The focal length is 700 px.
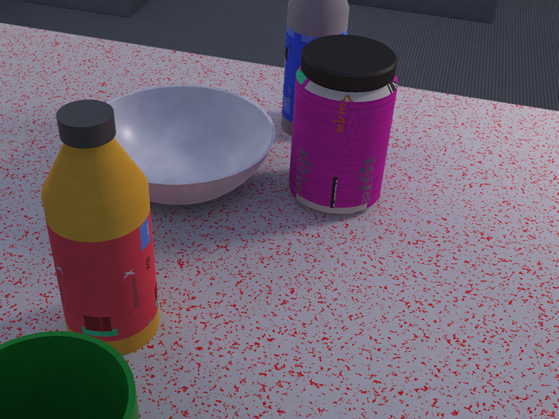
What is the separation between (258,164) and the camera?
556 mm

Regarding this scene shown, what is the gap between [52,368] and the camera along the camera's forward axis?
344mm

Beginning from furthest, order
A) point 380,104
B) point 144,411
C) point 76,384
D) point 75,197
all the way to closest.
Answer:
point 380,104 → point 144,411 → point 75,197 → point 76,384

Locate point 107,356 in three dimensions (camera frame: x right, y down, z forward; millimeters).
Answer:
(-80, 68, 327)

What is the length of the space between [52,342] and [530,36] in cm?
272.5

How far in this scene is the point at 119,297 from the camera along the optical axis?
0.422 metres

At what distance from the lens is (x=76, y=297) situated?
42.1cm

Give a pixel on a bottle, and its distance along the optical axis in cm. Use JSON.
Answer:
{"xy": [100, 231], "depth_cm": 38.9}

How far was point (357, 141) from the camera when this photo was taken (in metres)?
0.532

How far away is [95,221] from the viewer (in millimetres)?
384

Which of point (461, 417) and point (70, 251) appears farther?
point (461, 417)

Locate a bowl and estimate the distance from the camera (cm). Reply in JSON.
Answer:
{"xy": [192, 140], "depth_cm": 64.6}

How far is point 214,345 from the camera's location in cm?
46.3

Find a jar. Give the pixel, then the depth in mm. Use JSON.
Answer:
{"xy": [342, 123], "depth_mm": 522}

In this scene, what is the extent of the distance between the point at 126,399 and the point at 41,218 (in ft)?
0.886

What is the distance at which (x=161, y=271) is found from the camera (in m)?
0.517

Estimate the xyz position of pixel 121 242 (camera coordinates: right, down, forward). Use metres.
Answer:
(-0.089, 0.019, 0.400)

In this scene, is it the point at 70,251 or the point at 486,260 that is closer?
the point at 70,251

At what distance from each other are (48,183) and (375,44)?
10.96 inches

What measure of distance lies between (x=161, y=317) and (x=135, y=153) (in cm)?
19.5
